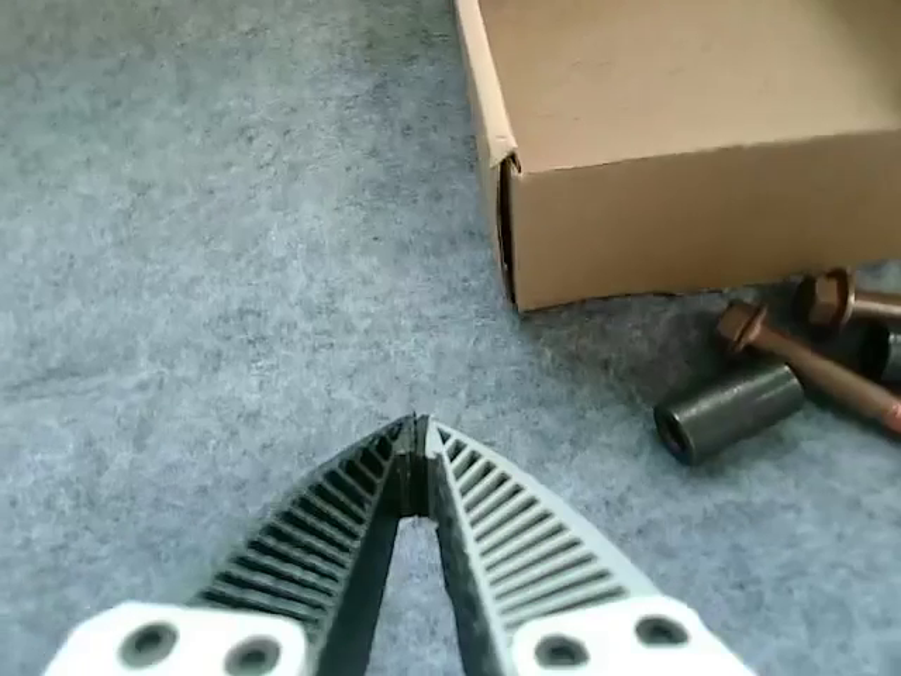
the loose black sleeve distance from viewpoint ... 6 in
